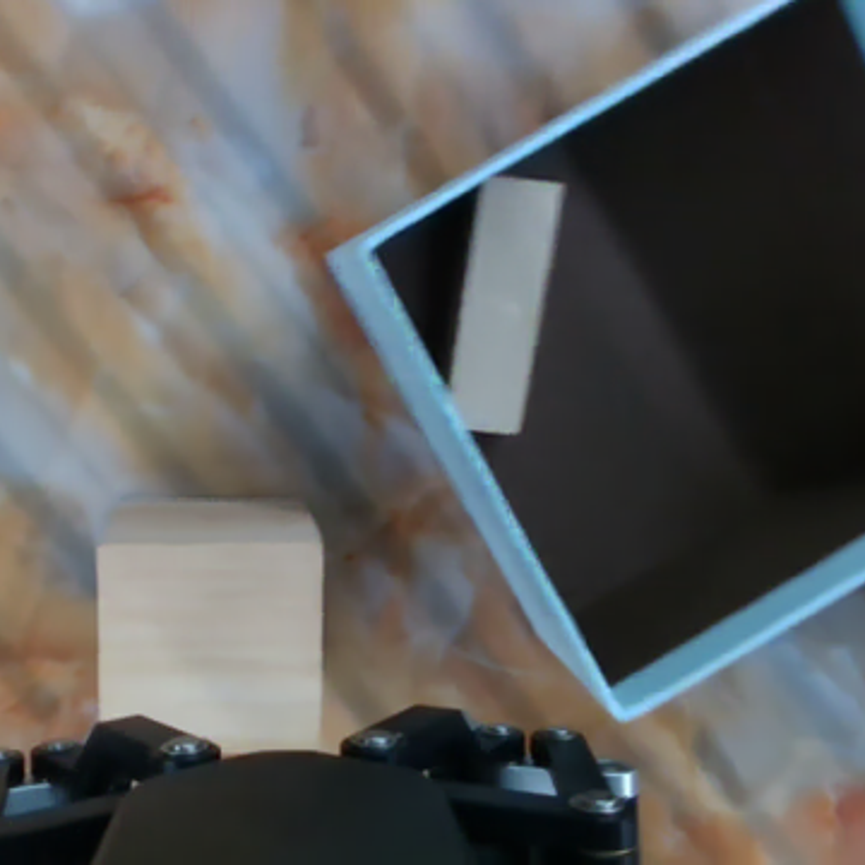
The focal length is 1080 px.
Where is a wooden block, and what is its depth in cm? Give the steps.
Position in the image: (207, 563)
Endpoints: (99, 625), (320, 625)
Size in the image = 320 - 99 = 221 px
Actual size ~ 5.9 cm
Distance from the camera = focal length * actual size / size in the image = 1080 * 5.9 / 221 = 28.8 cm
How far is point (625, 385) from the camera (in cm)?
34.6
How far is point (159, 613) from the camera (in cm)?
28.7
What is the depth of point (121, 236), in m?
0.33
